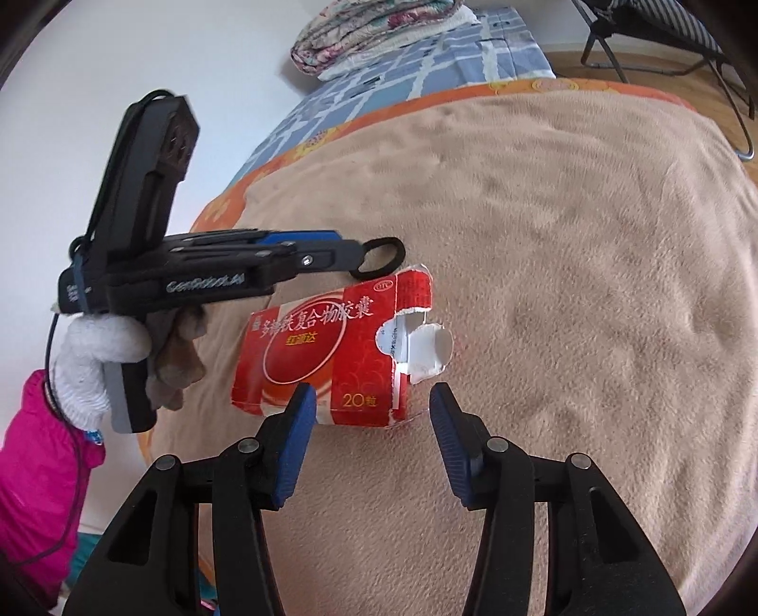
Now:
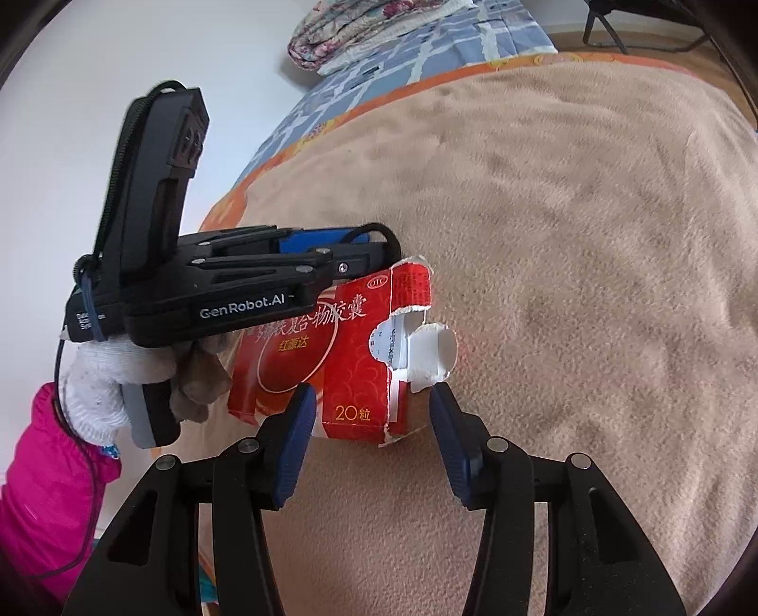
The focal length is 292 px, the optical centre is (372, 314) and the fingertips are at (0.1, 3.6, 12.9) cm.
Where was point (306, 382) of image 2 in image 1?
[311, 376]
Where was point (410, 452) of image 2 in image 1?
[410, 436]
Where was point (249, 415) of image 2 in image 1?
[254, 406]
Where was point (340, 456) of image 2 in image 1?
[344, 442]
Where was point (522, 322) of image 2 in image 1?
[509, 325]
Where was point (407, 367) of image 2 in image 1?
[407, 361]
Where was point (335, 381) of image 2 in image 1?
[343, 372]
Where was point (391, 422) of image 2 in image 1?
[393, 409]
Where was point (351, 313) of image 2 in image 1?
[358, 313]
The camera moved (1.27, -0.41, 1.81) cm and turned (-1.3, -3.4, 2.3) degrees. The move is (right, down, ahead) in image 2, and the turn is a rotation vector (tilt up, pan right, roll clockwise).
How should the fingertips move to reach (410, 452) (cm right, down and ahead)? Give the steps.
Match in image 1: (410, 436)
Lens distortion: too large to triangulate
Estimated depth ≈ 11.9 cm
Right of the camera ≈ 1.7 cm
Down from the camera ≈ 6.1 cm
From the fingertips = (right, down, depth) - fingertips = (1.7, 6.1, 11.9) - (0.1, 3.6, 12.9) = (1.6, 2.5, -1.0) cm
Would closing now pinch that exact spot? no
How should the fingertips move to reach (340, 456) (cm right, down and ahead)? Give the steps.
Match in image 1: (344, 442)
Lens distortion: small
With the camera's turn undone = (344, 442) rotated by (1.3, 3.4, -2.3) degrees = (367, 434)
Disparity in x = 367 - 340 = 27 px
Pixels from centre = 367 - 372 = -5 px
Depth = (focal length × move right - pixels from centre × move ahead) / disparity = (292 × 1.27 - (-5) × 1.81) / 27 = (370.84 - (-9.05)) / 27 = 379.89 / 27 = 14.1 cm
Right of the camera ≈ -1.7 cm
Down from the camera ≈ 7.5 cm
From the fingertips = (right, down, depth) - fingertips = (-1.7, 7.5, 14.1) - (0.1, 3.6, 12.9) = (-1.8, 3.9, 1.2) cm
Would closing now pinch that exact spot? no
